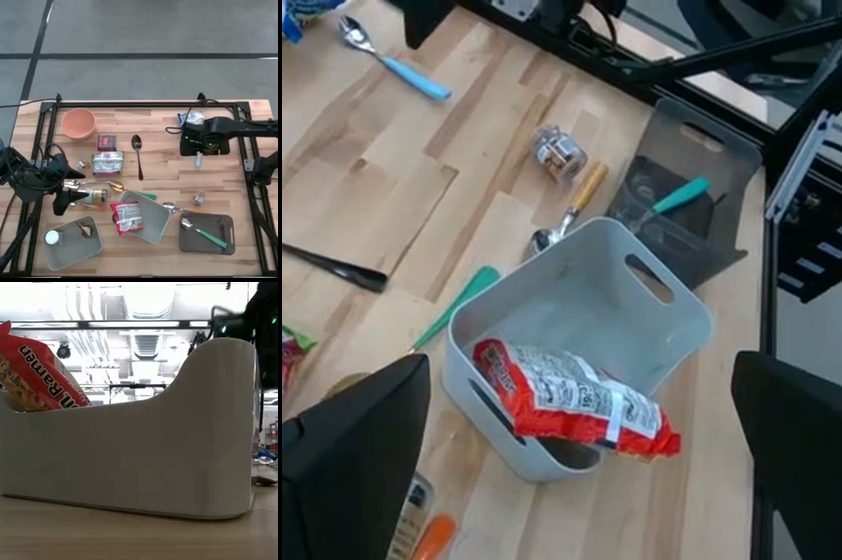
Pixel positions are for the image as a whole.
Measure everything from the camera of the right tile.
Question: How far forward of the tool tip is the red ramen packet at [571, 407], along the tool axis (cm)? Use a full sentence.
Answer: To be level with the red ramen packet at [571, 407], the gripper must still advance 16.2 centimetres.

